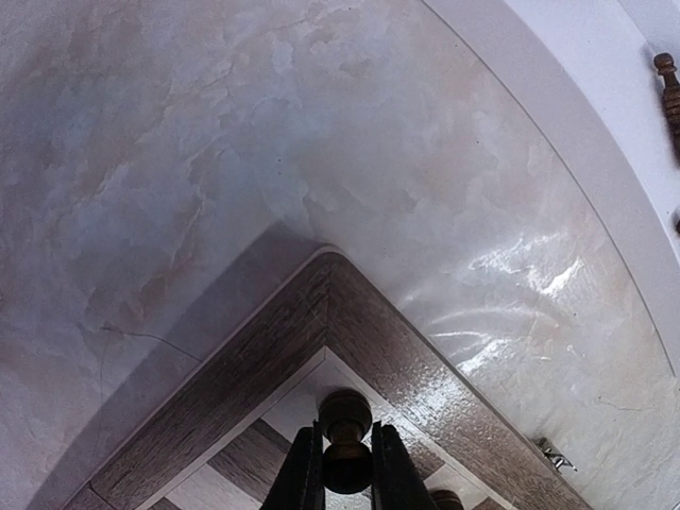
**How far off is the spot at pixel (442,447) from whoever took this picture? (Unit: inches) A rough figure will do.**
Roughly 5 inches from the viewpoint.

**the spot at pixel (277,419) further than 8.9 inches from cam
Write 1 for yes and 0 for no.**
0

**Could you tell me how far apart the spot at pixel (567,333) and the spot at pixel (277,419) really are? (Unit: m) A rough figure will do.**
They're about 0.12 meters apart.

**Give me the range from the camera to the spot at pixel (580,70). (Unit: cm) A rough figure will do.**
Around 13 centimeters.

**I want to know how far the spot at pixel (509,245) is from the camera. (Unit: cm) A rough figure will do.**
Roughly 14 centimeters.

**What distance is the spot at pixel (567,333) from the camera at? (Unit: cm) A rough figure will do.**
It's roughly 14 centimeters from the lens.

